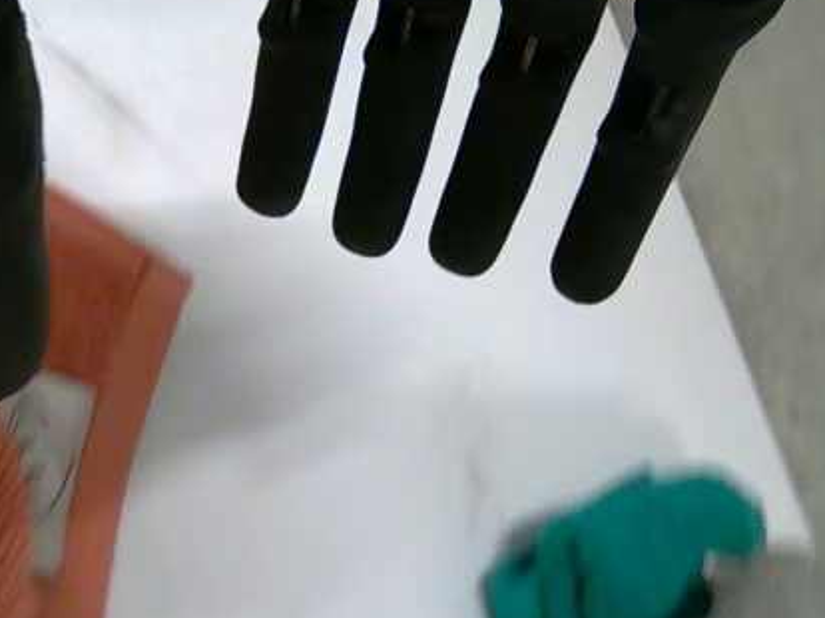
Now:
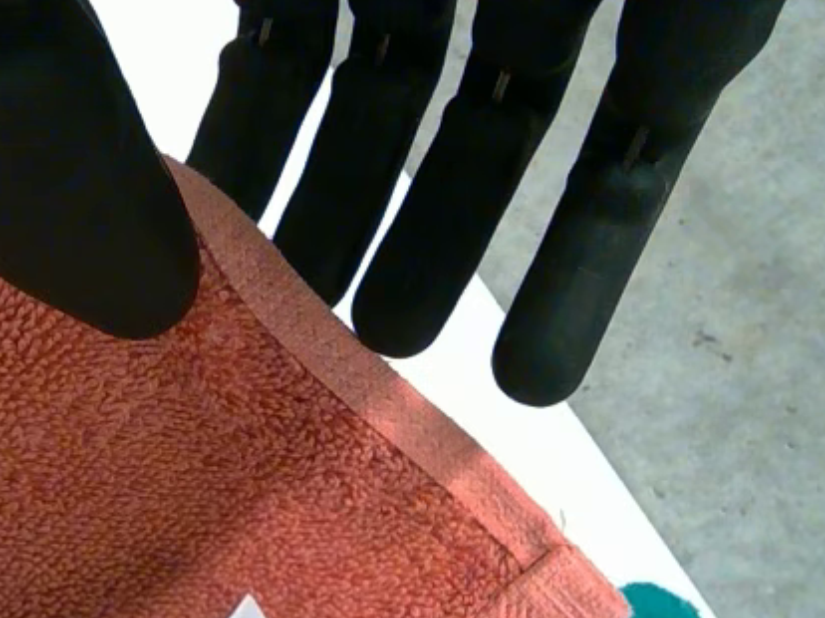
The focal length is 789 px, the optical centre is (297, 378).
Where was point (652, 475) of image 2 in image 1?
[792, 396]
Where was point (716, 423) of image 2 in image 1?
out of view
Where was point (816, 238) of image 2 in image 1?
out of view
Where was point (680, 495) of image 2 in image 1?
[815, 421]
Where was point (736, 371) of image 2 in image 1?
out of view
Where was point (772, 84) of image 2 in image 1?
out of view
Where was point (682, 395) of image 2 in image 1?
out of view
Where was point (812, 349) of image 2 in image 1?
out of view
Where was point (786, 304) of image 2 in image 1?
out of view
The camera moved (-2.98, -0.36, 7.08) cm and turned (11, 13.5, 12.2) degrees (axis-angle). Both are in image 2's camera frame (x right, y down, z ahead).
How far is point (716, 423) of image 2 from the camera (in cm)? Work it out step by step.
Match in image 1: out of view, so can't triangulate
Depth by eye ≈ 55.7 cm
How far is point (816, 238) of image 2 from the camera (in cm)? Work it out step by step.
Match in image 1: out of view, so can't triangulate
Depth by eye ≈ 50.5 cm
